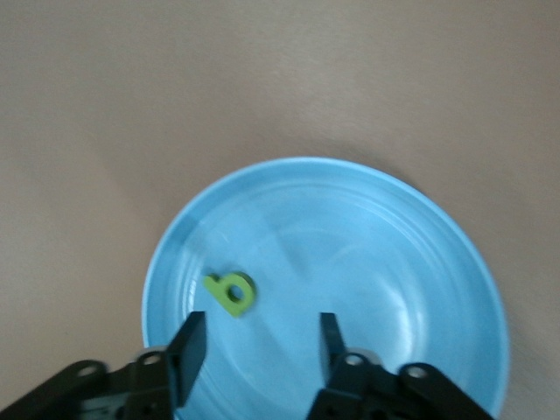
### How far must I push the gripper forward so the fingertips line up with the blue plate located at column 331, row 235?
4.0 cm more.

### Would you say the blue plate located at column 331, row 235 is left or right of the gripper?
Hmm, right.

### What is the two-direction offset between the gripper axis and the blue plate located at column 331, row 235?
Go 3.9 cm right and 4.6 cm up.

